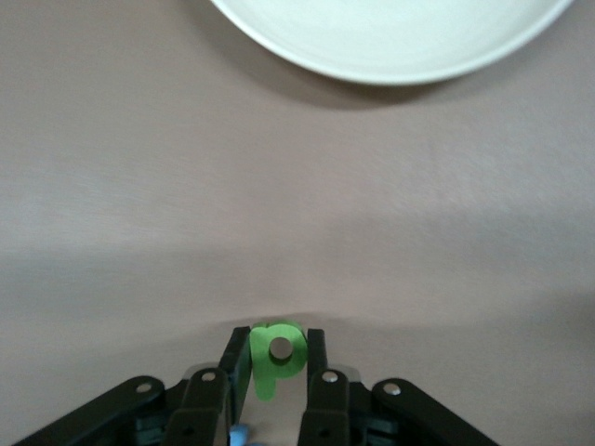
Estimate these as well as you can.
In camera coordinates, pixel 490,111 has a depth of 17.9 centimeters.
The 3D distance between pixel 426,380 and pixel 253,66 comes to 17.9 centimeters.
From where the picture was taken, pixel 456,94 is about 17.9 centimeters away.
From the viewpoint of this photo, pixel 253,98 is 17.9 centimeters away.
